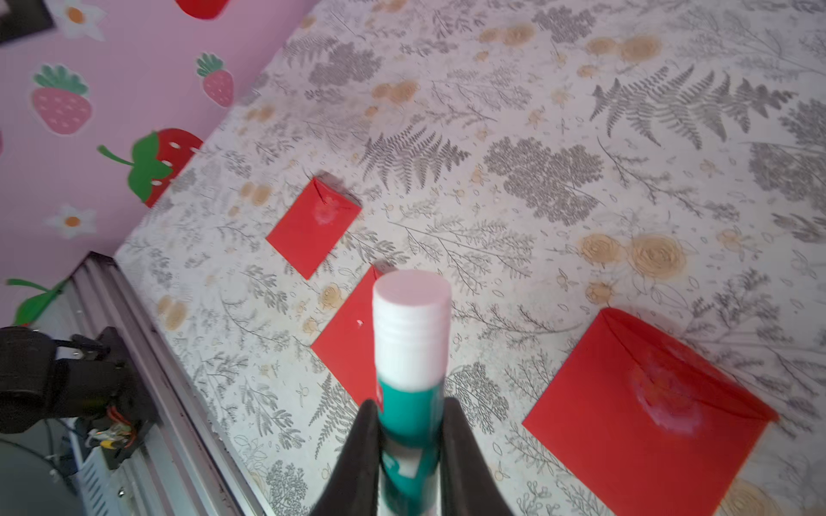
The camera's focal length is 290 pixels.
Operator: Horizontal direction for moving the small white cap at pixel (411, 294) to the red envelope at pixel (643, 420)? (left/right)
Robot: Right
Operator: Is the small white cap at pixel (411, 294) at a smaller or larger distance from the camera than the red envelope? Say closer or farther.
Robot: Closer
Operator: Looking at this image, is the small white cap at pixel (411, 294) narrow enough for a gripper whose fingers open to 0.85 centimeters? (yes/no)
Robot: No
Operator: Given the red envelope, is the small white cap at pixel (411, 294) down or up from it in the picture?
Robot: Up
